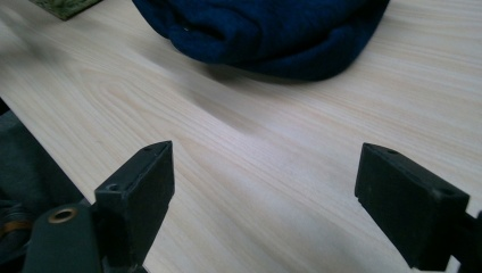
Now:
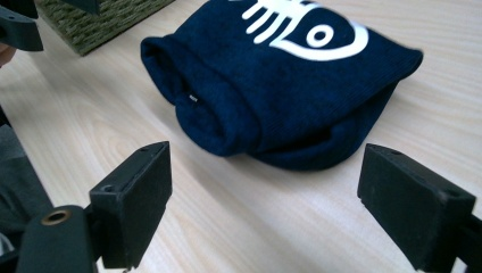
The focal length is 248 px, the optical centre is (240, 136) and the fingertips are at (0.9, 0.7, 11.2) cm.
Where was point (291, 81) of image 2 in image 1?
out of view
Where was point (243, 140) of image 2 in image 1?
[244, 36]
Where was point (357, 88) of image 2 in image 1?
out of view
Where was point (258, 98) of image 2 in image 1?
[255, 6]
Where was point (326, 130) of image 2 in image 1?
[326, 32]
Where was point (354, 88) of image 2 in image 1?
out of view
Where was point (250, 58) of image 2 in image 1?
out of view
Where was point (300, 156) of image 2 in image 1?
[301, 58]
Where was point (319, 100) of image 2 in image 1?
[316, 5]
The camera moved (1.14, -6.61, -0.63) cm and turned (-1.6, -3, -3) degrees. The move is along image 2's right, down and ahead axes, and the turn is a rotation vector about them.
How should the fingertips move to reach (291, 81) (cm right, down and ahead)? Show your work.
Same point in image 1: out of view, so can't triangulate
Estimated depth ≈ 17.9 cm
Right of the camera = (x - centre x) · depth / focal length = (291 - 240) · 17.9 / 248 = 3.7 cm
Down from the camera = (y - centre y) · depth / focal length = (81 - 136) · 17.9 / 248 = -4.0 cm
From the fingertips = (right, down, depth) - fingertips = (3.7, -4.0, 17.9) - (0.9, 0.7, 11.2) = (2.8, -4.7, 6.7) cm
Would the fingertips close on that exact spot? no
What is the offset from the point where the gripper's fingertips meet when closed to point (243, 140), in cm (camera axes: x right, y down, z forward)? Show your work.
Same point in image 1: (244, 36)
Lens distortion: small
With the camera's turn undone = (244, 36) rotated by (1.6, 3, 3) degrees = (263, 28)
Parallax in y = 28 - 140 = -112 px
Pixels from centre = 28 - 136 = -108 px
Depth = (focal length · move down - pixels from centre · move ahead) / parallax = (248 · (-6.61) - (-108) · (-0.63)) / (-112) = (-1639.28 - 68.04) / (-112) = -1707.32 / (-112) = 15.2 cm
Right of the camera = (x - centre x) · depth / focal length = (243 - 240) · 15.2 / 248 = 0.2 cm
Down from the camera = (y - centre y) · depth / focal length = (140 - 136) · 15.2 / 248 = 0.2 cm
From the fingertips = (right, down, depth) - fingertips = (0.2, 0.2, 15.2) - (0.9, 0.7, 11.2) = (-0.7, -0.5, 4.0) cm
Would the fingertips close on that exact spot? no
